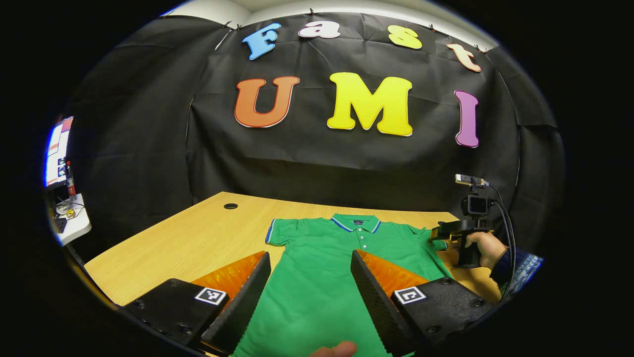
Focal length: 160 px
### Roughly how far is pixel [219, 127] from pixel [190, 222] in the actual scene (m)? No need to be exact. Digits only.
0.51

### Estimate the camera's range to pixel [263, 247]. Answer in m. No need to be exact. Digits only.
0.34

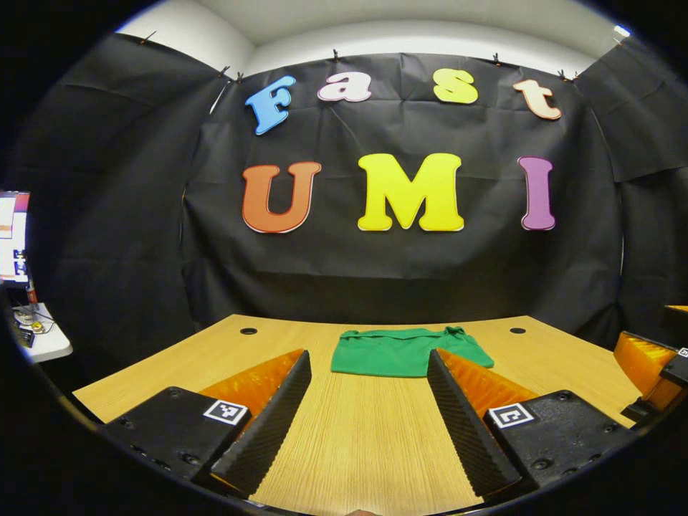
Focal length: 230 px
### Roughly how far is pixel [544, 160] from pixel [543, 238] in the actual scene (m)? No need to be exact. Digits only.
0.38

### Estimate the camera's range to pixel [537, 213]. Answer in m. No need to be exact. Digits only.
0.60

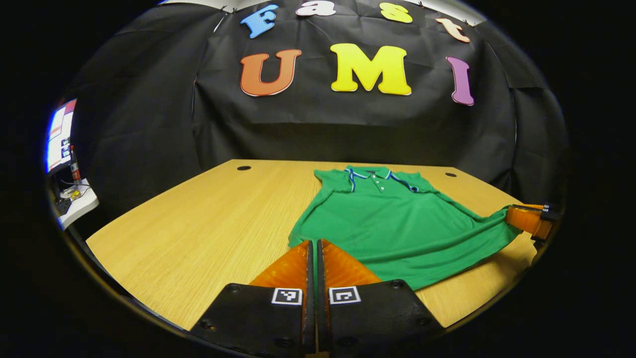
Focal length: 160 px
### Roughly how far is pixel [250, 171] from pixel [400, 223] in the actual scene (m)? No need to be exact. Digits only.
0.51

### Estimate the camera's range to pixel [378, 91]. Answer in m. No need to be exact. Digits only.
0.55

